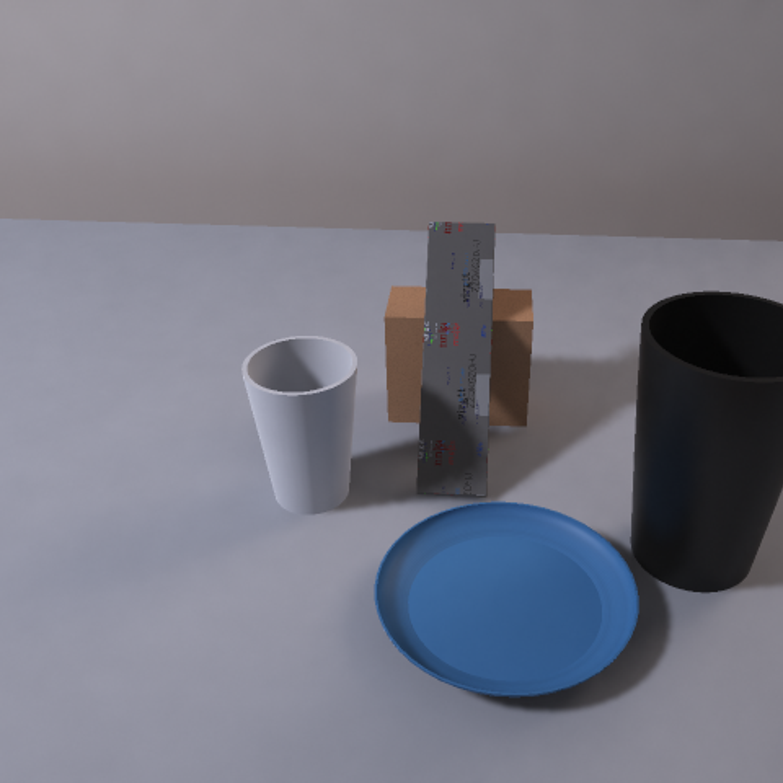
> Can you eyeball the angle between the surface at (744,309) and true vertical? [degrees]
3 deg
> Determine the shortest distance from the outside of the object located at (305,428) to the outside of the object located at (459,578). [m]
0.06 m
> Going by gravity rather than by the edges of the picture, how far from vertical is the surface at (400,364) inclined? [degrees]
0 deg
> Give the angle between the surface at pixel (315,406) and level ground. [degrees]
84 deg
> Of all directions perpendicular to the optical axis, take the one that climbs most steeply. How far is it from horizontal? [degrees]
57 deg
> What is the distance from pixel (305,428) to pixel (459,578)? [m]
0.12 m
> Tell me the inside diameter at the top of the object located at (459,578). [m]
0.14 m
